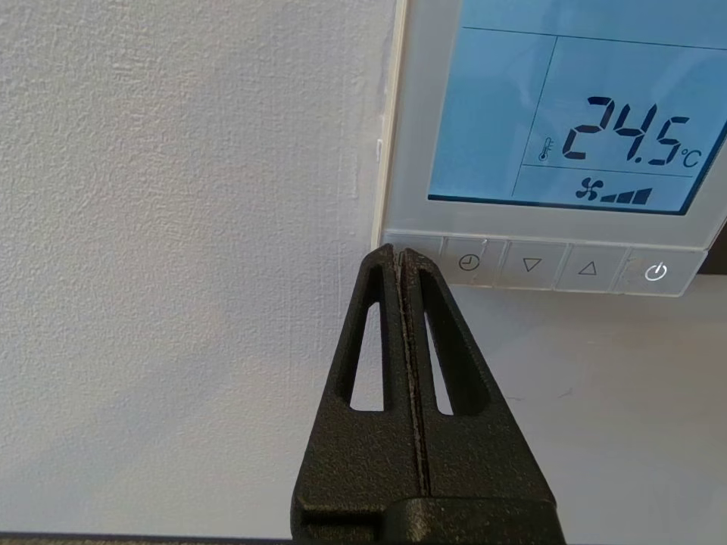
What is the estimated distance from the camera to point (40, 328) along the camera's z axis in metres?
0.150

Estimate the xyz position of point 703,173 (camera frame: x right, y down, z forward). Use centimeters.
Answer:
(7.8, -2.3, 11.3)

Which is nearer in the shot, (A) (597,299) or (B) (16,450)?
(A) (597,299)

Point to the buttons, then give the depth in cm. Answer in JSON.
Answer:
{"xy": [553, 266], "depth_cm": 12.6}

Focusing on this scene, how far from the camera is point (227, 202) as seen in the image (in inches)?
5.13

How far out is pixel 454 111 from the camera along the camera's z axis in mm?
104

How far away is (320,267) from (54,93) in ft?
0.255

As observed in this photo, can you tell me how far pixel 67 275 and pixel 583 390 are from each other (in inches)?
6.90

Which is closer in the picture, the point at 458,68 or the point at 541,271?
the point at 458,68

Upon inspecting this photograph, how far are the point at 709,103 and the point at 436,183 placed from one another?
5.9 centimetres

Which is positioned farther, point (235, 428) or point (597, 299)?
point (235, 428)

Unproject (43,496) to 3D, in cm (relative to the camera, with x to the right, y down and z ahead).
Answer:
(-12.9, 9.0, 19.3)

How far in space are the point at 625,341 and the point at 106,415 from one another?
0.183m

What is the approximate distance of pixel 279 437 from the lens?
18.6 cm

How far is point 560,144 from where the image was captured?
10.9 cm

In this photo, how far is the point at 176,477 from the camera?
19.6 cm

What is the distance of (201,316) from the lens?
0.497 feet

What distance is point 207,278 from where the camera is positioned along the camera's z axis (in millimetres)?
144
